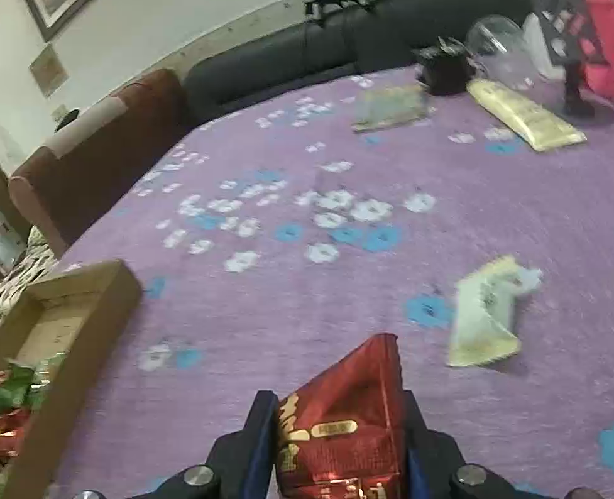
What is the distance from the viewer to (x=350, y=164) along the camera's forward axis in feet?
1.126

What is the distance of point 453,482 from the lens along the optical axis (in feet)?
0.216

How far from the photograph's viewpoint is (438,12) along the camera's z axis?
1112 mm

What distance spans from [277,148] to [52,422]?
0.375m

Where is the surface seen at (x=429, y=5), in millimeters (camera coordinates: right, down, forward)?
(405, -881, 1122)

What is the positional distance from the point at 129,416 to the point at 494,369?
0.687ft

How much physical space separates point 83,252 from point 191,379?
345 mm

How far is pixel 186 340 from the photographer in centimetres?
24.2

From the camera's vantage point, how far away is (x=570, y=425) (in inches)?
4.36

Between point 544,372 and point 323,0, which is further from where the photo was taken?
point 323,0

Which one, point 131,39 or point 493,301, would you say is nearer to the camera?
point 493,301

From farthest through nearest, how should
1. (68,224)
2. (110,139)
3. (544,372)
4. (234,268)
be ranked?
(110,139), (68,224), (234,268), (544,372)

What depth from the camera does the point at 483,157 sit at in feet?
0.909

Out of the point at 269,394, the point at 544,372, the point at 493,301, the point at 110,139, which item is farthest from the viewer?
the point at 110,139

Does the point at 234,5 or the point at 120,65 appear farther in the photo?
the point at 120,65

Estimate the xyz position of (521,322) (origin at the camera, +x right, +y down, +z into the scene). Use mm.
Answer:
(100, 32, 157)

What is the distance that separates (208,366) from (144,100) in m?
1.693

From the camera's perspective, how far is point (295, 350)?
19.9 cm

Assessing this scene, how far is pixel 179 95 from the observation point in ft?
5.773

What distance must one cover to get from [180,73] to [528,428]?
6.774ft

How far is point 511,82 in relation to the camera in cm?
38.4

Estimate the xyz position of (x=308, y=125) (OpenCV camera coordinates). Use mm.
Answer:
(0, -163, 487)

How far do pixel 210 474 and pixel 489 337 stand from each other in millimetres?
127
